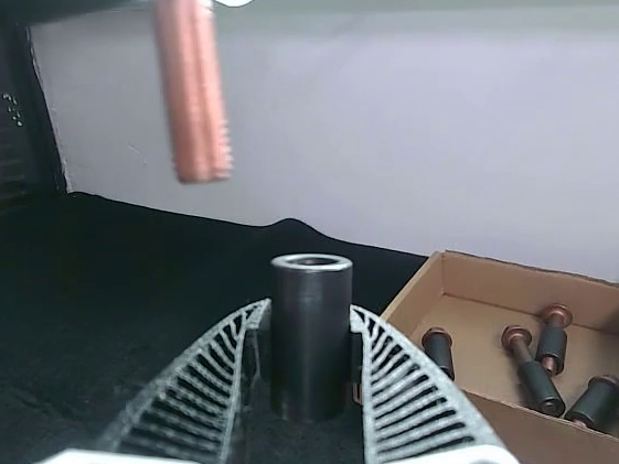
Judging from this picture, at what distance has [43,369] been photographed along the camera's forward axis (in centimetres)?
36.5

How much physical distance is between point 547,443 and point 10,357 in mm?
368

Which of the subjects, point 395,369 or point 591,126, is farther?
point 591,126

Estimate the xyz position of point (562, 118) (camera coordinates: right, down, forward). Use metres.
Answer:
(0.200, -0.090, 0.395)

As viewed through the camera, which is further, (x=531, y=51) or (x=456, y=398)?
(x=531, y=51)

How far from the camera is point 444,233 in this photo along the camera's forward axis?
1.564ft

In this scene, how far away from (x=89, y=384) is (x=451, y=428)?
1.054ft

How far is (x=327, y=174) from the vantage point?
20.48 inches

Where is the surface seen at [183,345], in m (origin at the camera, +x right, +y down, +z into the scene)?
(-0.094, 0.085, 0.378)

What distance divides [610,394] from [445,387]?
242mm

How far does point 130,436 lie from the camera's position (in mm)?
84

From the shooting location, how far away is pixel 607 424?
0.272 m

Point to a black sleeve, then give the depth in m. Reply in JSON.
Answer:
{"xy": [311, 347], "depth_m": 0.119}

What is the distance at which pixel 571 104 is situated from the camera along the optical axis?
388mm

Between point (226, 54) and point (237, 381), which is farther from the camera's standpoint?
point (226, 54)

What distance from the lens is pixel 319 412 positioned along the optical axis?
121 millimetres

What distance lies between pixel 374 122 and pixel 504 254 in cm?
17.1

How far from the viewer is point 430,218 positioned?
0.479 metres
